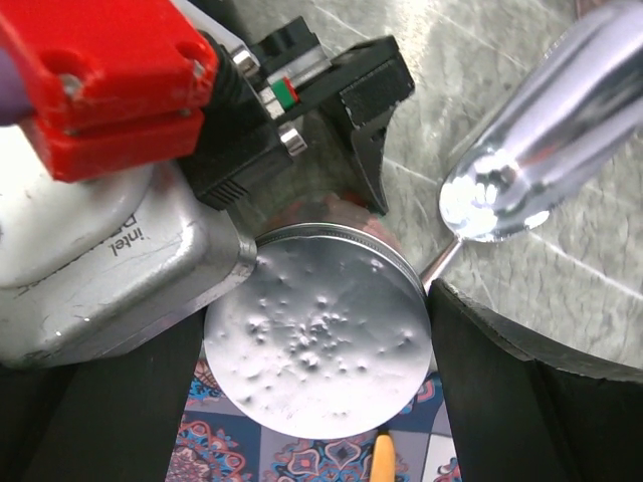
Query: how far apart the dimpled round silver lid at <322, 357> and the surface at <355, 83>
A rough figure will do.
Result: 0.09 metres
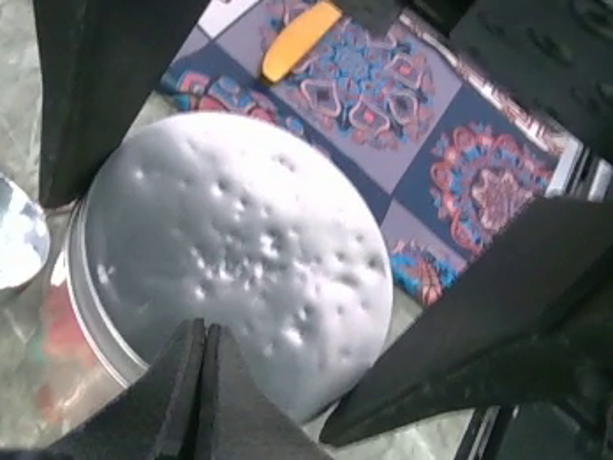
Query: how far apart the lid at <249, 242> and the jar at <85, 312>
A rough figure will do.
Result: 0.04 metres
